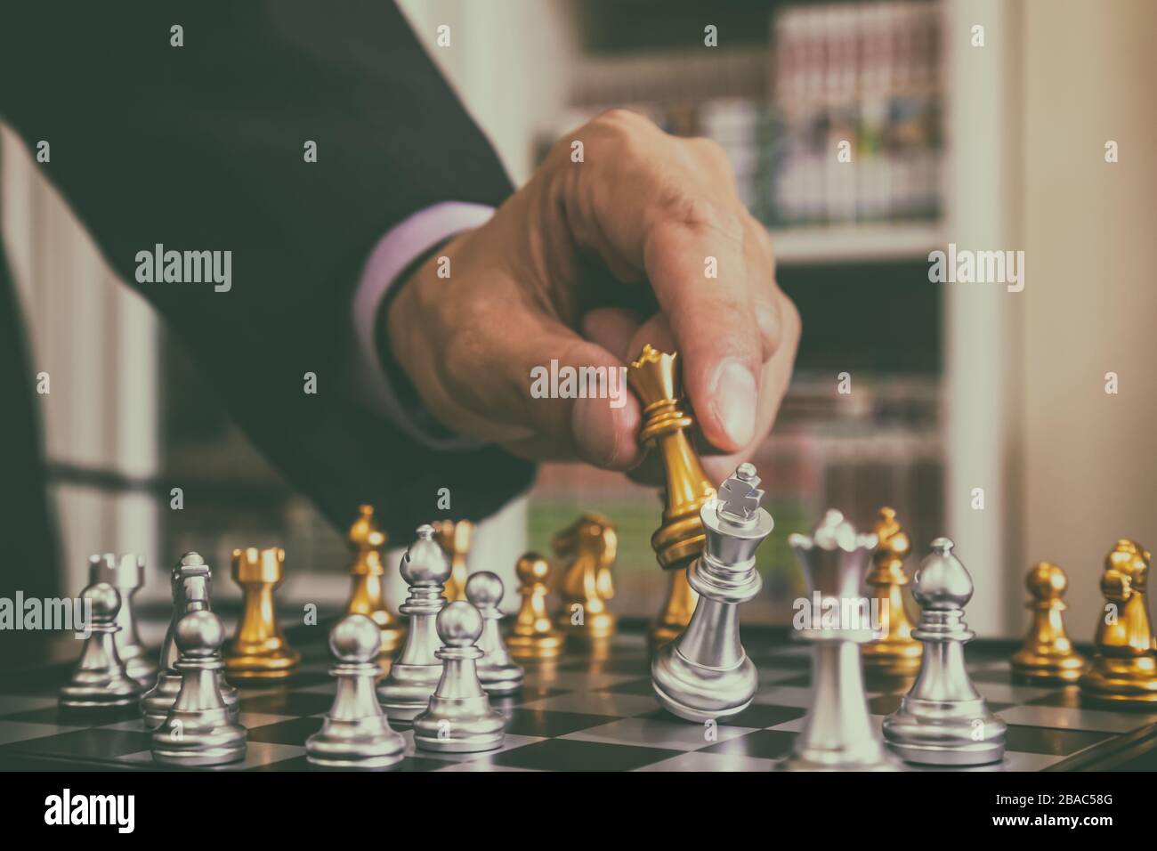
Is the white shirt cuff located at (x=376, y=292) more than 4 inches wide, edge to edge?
no

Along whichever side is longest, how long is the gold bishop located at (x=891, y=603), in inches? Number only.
2.1

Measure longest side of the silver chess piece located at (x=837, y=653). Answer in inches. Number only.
2.4

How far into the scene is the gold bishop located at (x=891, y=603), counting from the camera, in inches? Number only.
24.7

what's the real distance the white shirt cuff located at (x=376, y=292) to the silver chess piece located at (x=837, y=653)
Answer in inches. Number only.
13.6

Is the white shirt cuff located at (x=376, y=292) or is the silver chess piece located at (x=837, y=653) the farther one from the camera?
white shirt cuff

